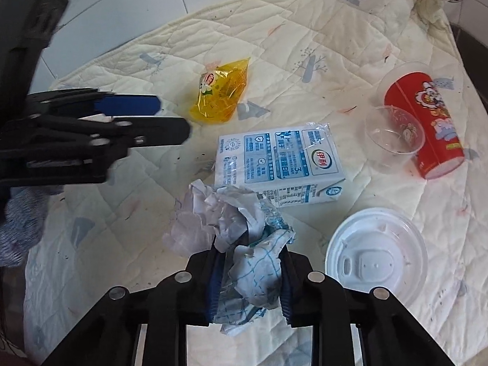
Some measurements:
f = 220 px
the milk carton distance to camera	6.9 in
length of the milk carton	4.1 in
the milk carton grasp width	2.7 in
